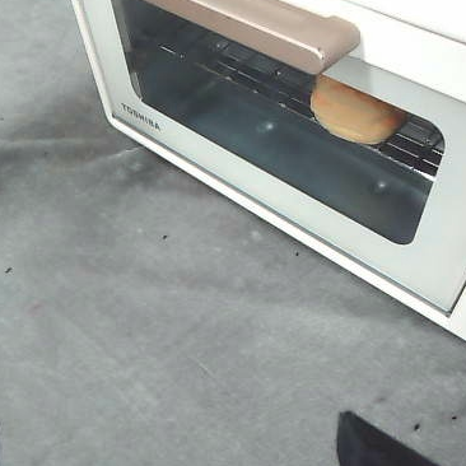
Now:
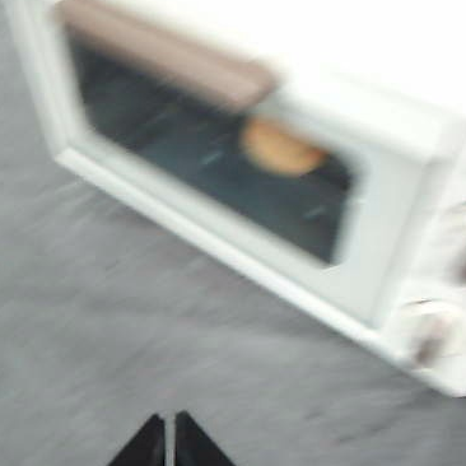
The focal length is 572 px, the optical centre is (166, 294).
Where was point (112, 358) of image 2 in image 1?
[165, 333]
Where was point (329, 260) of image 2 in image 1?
[406, 234]
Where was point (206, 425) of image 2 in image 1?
[264, 406]
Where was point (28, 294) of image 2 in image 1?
[79, 265]
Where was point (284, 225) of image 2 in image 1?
[350, 196]
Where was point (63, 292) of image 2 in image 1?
[114, 263]
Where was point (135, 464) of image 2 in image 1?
on the gripper
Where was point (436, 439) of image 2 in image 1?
out of view
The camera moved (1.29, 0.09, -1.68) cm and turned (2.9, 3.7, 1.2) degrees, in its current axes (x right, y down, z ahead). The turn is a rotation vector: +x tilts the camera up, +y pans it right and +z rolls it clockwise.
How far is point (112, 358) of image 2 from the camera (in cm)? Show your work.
Same point in image 1: (165, 333)
Lens distortion: small
Without the rotation = (165, 333) rotated by (-2.9, -3.7, -1.2) degrees = (129, 363)
Shift in x = 129 − 112 = 17 px
Pixels from centre = 129 − 166 = -37 px
Depth = (focal length × move right − pixels from centre × move ahead) ÷ shift = (572 × 1.29 − (-37) × (-1.68)) ÷ 17 = (737.88 − 62.16) ÷ 17 = 675.72 ÷ 17 = 39.7 cm
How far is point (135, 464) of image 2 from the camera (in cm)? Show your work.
Same point in image 1: it moves with the camera, so can't triangulate
Depth ≈ 9.7 cm
